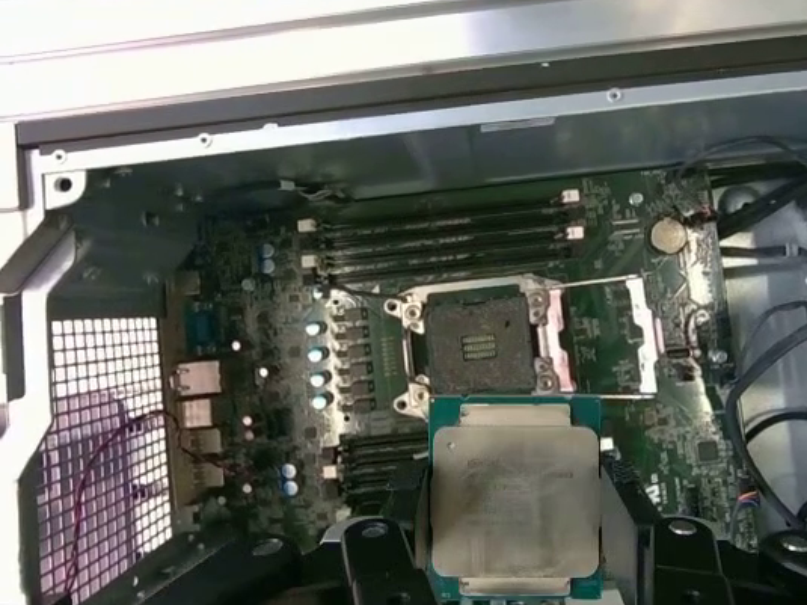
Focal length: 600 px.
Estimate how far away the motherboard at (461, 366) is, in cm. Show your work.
Actual span ≈ 30.2 cm
Endpoints: (178, 385), (730, 349)
Span in the image = √((730 − 178)² + (385 − 349)²) = 553 px
Depth = focal length × actual span / span in the image = 600 × 30.2 / 553 = 32.8 cm
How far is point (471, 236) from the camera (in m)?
0.344
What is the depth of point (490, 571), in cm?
15.2
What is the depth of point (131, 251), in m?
0.255
